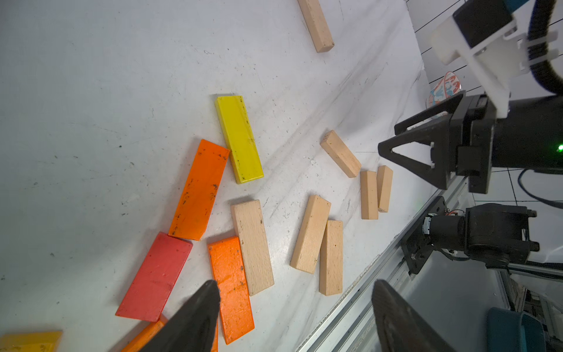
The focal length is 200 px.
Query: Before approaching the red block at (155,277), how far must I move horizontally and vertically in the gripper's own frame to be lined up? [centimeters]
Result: left by 11.2 and down by 5.4
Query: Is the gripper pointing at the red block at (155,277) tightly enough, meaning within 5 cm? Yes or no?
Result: no
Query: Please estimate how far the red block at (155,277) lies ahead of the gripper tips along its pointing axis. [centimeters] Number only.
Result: 4.8
